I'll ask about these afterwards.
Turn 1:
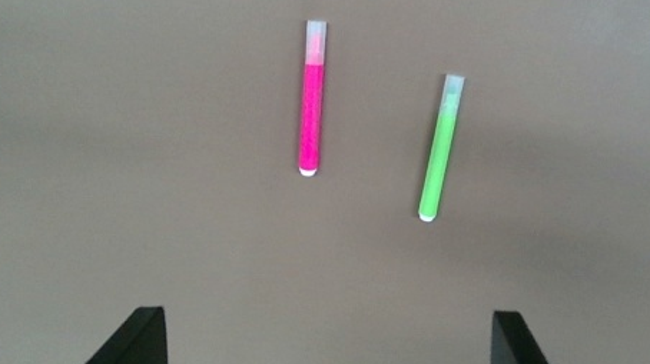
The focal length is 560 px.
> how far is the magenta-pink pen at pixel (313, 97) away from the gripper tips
roughly 31.4 cm
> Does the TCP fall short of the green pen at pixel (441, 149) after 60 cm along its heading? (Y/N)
N
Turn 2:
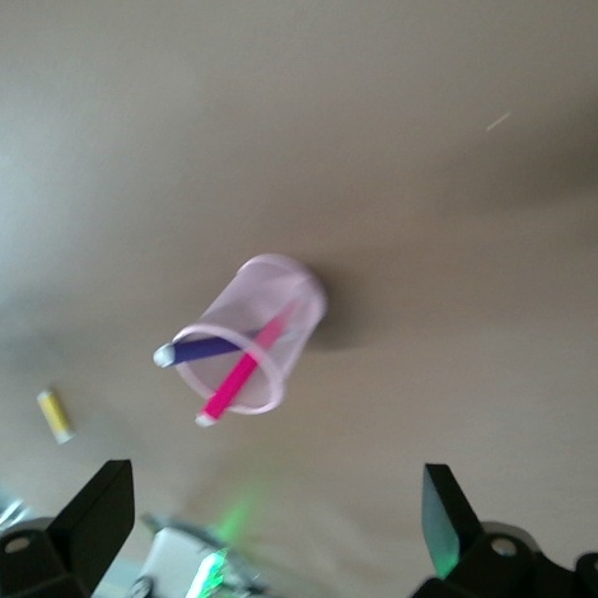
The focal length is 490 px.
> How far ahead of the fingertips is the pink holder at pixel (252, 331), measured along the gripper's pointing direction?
roughly 18.6 cm
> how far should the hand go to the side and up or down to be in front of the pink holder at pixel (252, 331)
3.2 cm left, 1.2 cm up
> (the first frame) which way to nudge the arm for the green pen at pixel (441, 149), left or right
right
